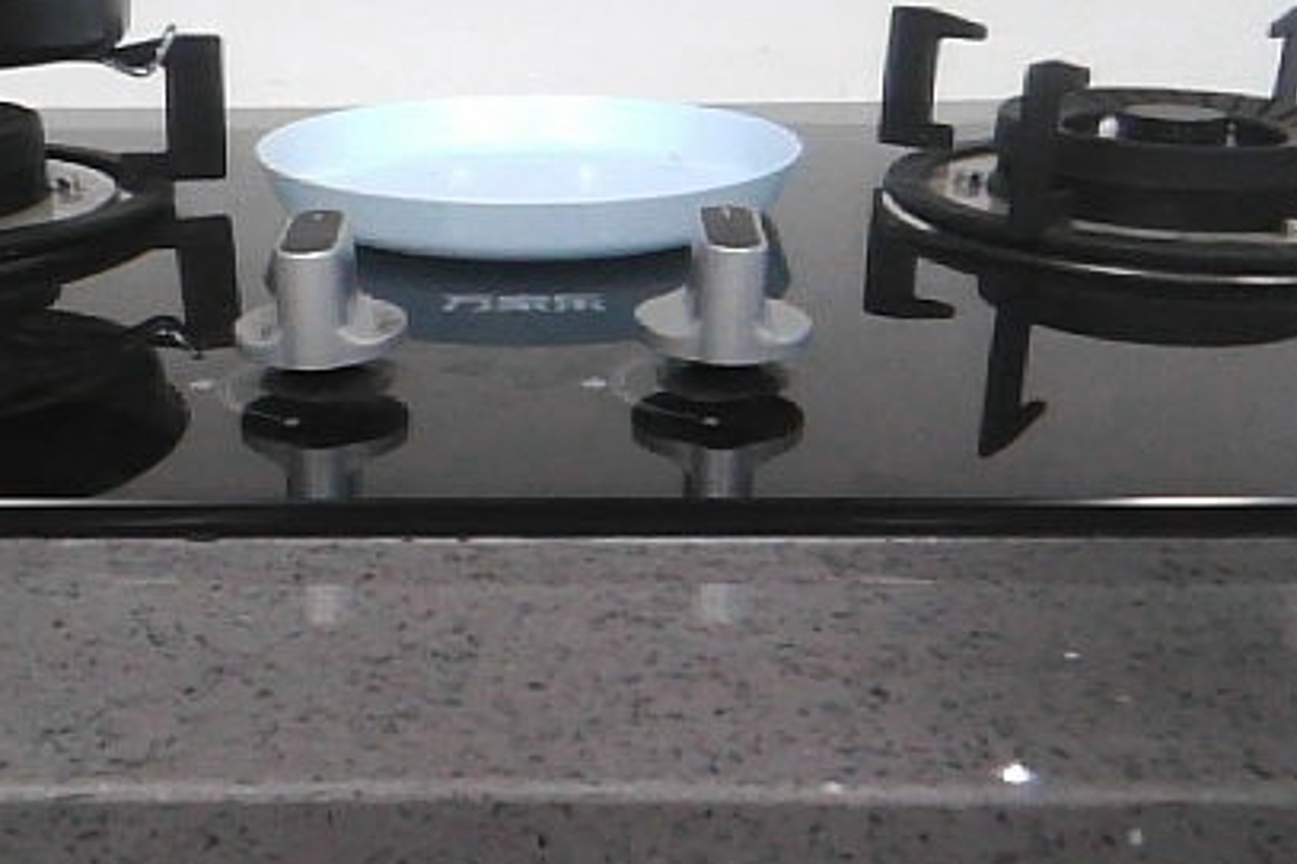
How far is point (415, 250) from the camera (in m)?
0.470
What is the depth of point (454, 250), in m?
0.464
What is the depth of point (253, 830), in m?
0.237
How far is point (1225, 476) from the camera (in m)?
0.852
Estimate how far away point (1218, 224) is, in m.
0.470
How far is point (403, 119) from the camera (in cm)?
60.6
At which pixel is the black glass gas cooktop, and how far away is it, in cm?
(521, 400), 84.8 cm
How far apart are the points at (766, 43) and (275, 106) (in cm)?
24.6
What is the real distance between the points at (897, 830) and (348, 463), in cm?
17.1
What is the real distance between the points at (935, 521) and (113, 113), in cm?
59.4
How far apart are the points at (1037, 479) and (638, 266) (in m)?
0.466
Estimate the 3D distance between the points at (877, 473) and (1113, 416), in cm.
12.8
